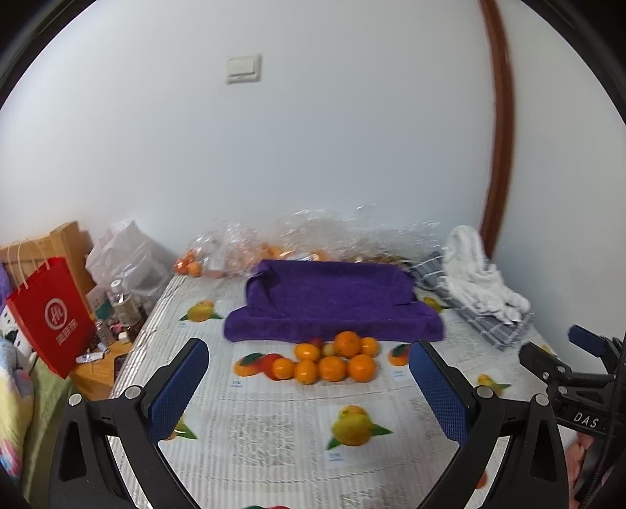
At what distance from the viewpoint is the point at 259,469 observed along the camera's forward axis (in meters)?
0.200

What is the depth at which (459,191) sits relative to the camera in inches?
24.35

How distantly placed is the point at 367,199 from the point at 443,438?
57.7cm

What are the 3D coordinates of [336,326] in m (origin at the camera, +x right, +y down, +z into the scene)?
(0.045, 0.089, 0.384)

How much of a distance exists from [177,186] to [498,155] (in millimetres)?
986

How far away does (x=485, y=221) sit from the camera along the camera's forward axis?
25.58 inches

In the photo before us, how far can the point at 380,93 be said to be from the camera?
482 mm

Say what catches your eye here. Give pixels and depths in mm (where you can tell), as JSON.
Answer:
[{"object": "folded purple towel", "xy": [333, 301], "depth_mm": 484}, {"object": "red paper bag", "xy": [51, 317]}]

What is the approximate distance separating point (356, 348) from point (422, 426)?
0.155m

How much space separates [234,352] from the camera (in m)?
0.359

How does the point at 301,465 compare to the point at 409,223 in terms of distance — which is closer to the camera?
the point at 301,465

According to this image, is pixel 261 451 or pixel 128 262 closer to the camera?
pixel 261 451

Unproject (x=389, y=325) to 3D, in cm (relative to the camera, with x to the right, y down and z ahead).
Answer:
(13.7, 9.2, 38.9)

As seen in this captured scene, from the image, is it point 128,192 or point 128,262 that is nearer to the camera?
point 128,262

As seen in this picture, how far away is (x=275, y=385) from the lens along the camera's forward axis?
1.027 ft

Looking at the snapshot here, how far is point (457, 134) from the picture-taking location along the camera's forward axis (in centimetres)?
53.1

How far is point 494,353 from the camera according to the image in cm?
34.6

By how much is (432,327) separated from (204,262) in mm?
500
